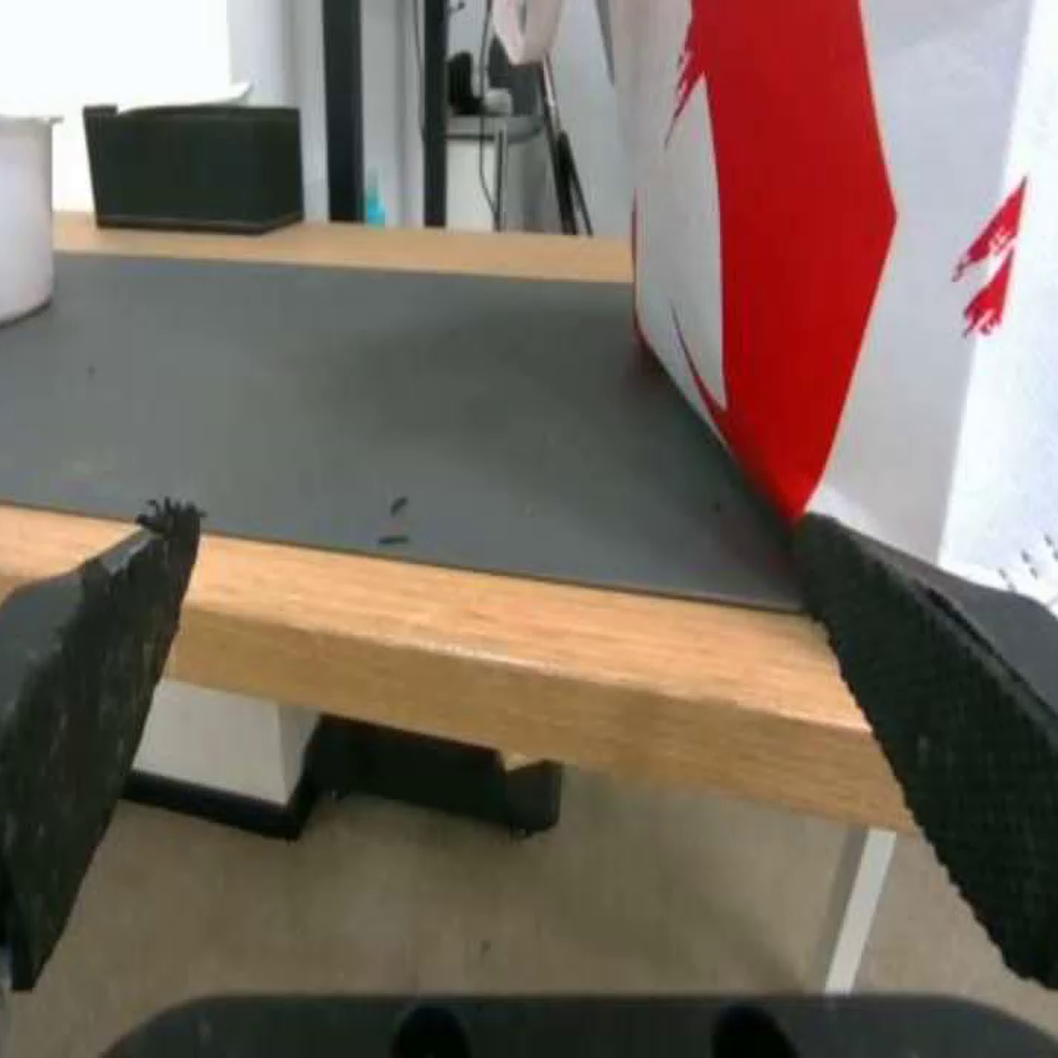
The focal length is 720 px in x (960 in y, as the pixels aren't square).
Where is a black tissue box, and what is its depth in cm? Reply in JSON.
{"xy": [171, 166], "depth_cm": 75.3}
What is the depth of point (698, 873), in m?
1.181
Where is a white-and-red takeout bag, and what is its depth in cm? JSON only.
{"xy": [891, 188], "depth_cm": 17.3}
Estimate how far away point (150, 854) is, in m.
1.202
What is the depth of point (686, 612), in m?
0.219
